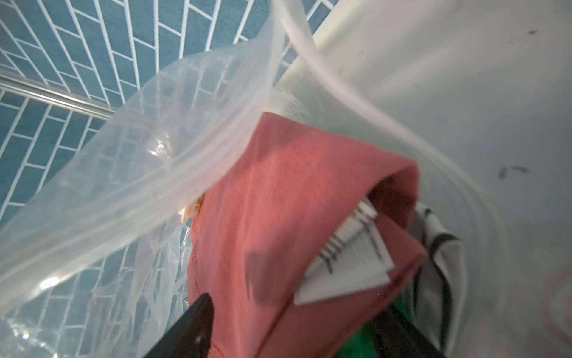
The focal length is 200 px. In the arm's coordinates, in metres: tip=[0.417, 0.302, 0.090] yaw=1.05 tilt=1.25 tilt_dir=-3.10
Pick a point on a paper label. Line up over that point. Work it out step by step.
Paper label: pixel (350, 263)
Where the gripper would land: (288, 298)
Error right in the image: about 0.040 m
Error up in the image: about 0.011 m
Image right, in the arm's axes = (cos(yaw), sin(yaw)) = (cos(1.05), sin(1.05)) = (0.498, 0.867)
Image up, in the arm's axes = (-sin(yaw), cos(yaw)) = (-0.867, 0.498)
Move = error right * image right + error up * image up = 0.040 * (0.498, 0.867) + 0.011 * (-0.867, 0.498) = (0.010, 0.040) m
New position = tip + move = (0.417, 0.302) + (0.010, 0.040) = (0.427, 0.342) m
Distance to move = sqrt(0.010^2 + 0.040^2) = 0.041 m
Lined up before moving (within 0.02 m)? 0.041 >= 0.02, so no
